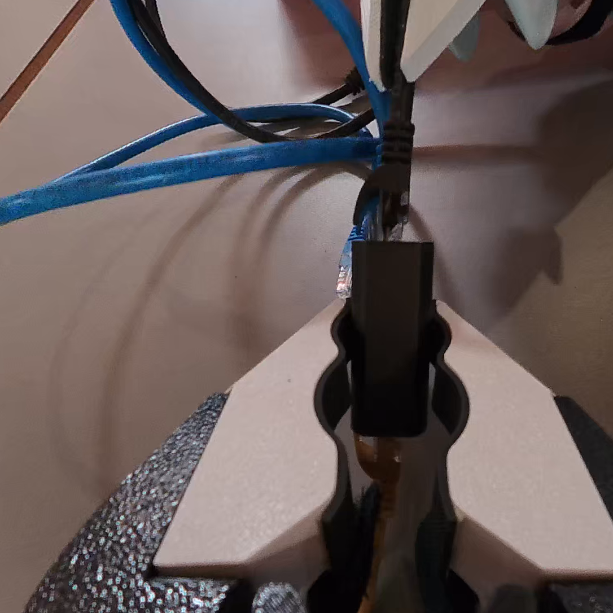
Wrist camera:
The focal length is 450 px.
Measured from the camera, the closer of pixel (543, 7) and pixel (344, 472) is pixel (344, 472).
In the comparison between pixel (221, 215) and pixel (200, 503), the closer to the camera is pixel (200, 503).
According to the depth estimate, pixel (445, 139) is 0.228 meters from the camera.
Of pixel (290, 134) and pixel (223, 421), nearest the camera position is pixel (223, 421).
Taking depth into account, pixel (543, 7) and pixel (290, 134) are 0.152 meters apart.
